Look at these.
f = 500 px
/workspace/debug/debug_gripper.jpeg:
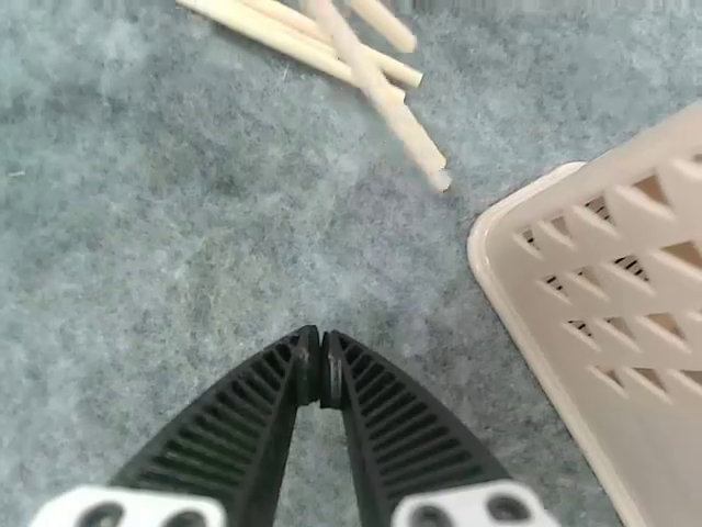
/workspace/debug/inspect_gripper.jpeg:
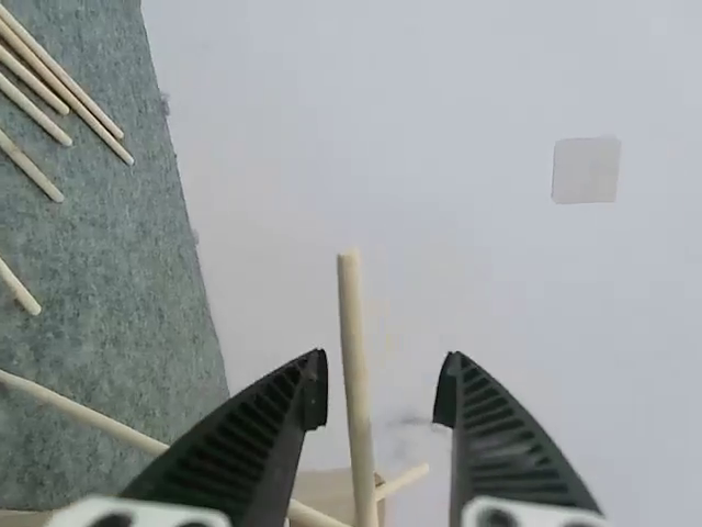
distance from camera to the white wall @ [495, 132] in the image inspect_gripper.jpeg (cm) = 38.2
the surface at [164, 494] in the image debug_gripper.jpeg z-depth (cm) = 7.6
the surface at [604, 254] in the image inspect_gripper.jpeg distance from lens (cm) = 39.5
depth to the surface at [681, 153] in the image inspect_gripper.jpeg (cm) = 36.7
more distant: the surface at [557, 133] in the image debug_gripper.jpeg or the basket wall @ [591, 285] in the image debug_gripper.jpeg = surface at [557, 133] in the image debug_gripper.jpeg
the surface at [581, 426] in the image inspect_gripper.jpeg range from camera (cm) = 43.6
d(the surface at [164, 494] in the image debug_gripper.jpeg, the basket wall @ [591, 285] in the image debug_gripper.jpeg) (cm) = 11.1
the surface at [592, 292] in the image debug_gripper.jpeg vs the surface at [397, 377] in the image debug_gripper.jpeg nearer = surface at [397, 377] in the image debug_gripper.jpeg
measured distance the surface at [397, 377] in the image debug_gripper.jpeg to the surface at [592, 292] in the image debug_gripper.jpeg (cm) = 6.1
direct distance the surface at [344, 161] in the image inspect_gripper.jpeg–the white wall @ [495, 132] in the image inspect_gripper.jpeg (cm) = 11.7
